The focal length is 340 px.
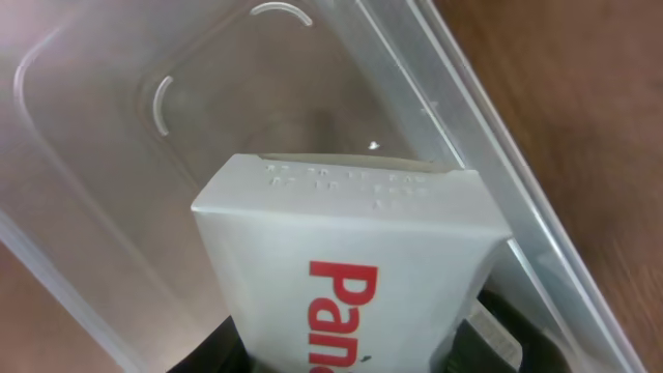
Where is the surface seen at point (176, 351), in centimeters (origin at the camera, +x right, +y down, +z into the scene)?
(-9.9, 10.8, 21.7)

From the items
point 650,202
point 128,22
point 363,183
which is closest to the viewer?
point 363,183

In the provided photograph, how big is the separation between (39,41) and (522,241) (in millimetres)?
297

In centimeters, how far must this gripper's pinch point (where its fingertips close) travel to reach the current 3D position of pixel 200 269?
13.8

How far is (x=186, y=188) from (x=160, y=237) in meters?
0.036

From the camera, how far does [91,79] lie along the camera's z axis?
0.603ft

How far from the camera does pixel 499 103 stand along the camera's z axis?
0.188 meters

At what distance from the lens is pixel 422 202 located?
0.055 metres

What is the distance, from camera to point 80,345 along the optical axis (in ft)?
0.709

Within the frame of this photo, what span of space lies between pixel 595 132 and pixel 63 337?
0.350 m

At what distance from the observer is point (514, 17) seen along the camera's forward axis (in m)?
0.179

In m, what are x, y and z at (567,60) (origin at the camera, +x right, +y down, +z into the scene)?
(0.132, -0.069, 0.184)

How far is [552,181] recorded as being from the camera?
0.645 feet

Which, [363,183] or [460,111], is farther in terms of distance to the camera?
[460,111]

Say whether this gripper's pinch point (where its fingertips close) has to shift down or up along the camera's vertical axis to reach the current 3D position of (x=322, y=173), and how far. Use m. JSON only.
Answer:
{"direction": "up", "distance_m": 0.037}

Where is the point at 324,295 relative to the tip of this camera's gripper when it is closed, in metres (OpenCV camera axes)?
(0.000, -0.016, -0.038)

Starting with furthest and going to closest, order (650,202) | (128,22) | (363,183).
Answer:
(650,202), (128,22), (363,183)

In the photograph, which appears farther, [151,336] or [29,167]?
[151,336]

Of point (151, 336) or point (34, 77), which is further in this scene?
point (151, 336)

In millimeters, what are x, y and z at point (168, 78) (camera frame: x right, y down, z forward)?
(-88, -59, 184)

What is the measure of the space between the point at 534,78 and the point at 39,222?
11.79 inches

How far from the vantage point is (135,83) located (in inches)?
7.27

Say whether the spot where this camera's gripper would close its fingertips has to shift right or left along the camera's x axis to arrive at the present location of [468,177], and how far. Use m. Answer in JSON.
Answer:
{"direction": "right", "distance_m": 0.027}

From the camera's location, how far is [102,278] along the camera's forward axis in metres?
0.207

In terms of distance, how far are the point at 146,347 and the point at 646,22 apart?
0.350m

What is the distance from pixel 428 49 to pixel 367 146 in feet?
0.204

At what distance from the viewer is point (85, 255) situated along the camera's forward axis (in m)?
0.204
